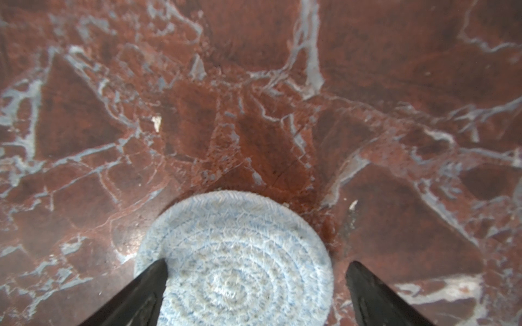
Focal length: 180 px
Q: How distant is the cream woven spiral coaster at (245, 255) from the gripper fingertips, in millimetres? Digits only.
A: 9
